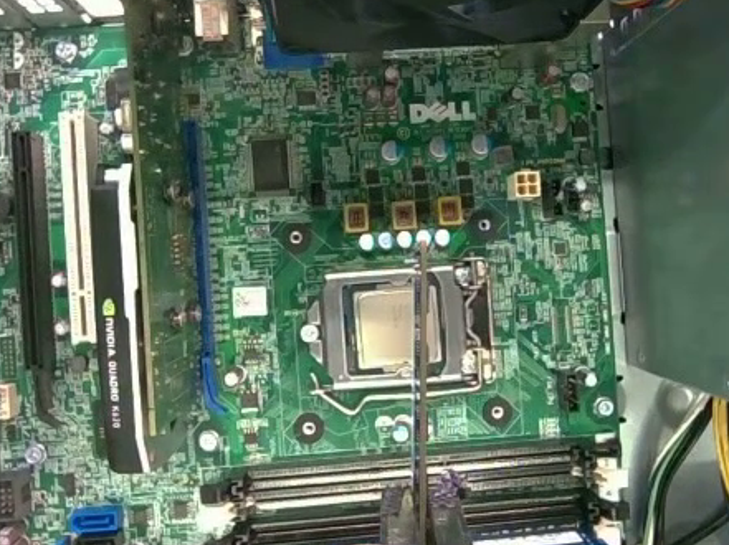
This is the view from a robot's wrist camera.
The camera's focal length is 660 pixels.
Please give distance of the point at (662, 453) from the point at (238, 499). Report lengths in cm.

Roughly 16.6 centimeters in a straight line.

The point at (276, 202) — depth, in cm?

It's 25.9 centimeters away.

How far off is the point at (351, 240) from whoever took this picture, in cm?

I'd say 26.0 centimeters.

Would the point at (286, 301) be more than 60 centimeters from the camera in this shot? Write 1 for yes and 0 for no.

0

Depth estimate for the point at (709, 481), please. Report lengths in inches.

The depth is 10.9 inches.

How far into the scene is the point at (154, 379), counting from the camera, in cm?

Depth: 18.8 centimeters.

